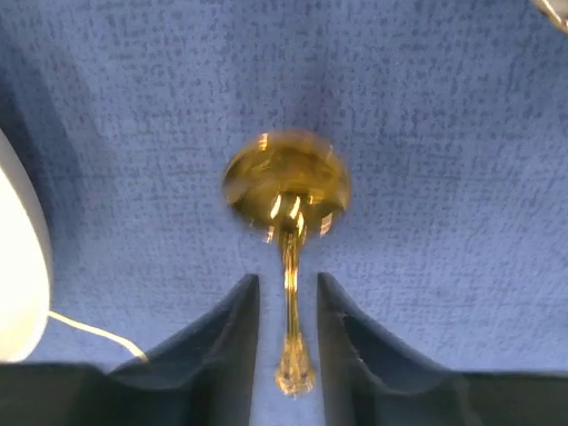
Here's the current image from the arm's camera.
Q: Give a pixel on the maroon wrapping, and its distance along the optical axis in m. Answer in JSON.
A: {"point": null, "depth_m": null}
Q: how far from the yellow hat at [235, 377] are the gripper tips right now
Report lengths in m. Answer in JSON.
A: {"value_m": null}
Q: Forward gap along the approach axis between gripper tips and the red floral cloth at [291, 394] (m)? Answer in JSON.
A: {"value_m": null}
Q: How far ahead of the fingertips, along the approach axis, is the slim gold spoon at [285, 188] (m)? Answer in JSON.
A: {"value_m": 0.008}
